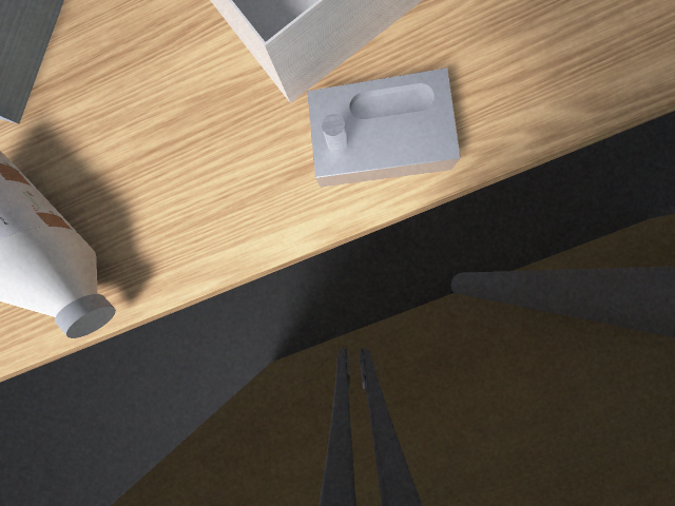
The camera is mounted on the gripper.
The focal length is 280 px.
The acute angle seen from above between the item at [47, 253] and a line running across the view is 43°.
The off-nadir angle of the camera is 8°.
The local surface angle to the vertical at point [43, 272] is 47°.
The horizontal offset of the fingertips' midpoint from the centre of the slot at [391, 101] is 15.9 centimeters.
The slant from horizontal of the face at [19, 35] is 90°.
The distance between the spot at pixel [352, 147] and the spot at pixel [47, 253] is 21.9 centimeters.
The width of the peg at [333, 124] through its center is 1.4 centimeters.
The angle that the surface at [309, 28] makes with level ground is 90°.
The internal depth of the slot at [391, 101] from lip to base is 0.6 centimeters.
